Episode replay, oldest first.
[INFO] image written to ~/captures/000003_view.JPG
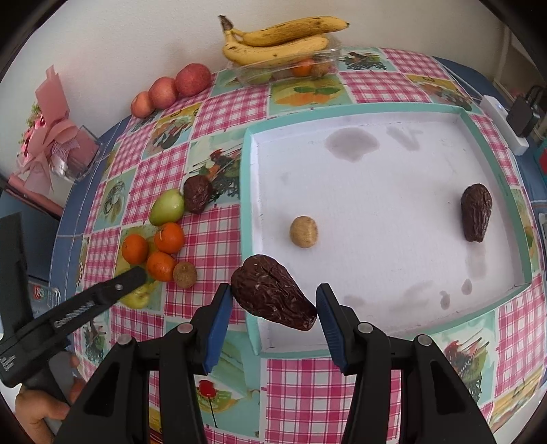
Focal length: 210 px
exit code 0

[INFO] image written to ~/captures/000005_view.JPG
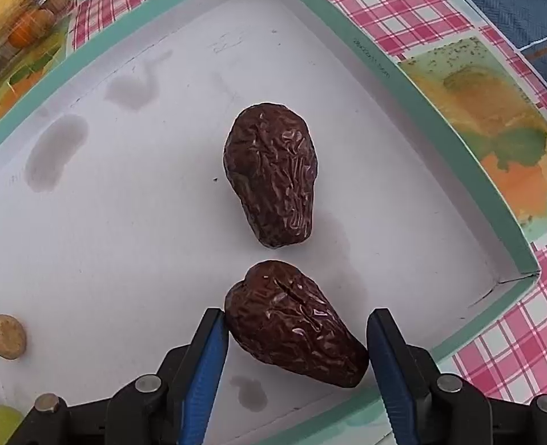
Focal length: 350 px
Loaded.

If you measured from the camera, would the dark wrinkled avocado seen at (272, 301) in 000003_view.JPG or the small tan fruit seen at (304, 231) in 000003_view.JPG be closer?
The dark wrinkled avocado.

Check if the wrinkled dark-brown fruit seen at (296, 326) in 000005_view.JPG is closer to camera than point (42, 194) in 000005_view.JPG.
Yep.

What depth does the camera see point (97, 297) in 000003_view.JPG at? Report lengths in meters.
Approximately 0.105 m.

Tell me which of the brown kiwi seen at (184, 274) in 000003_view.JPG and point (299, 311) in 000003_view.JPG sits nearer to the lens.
Point (299, 311) in 000003_view.JPG.

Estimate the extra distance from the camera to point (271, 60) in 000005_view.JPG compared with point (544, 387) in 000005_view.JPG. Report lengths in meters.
Approximately 0.067 m.

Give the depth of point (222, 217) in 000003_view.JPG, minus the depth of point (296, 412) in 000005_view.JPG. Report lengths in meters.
0.094 m.

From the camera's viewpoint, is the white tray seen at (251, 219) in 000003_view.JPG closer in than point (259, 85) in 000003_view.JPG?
Yep.

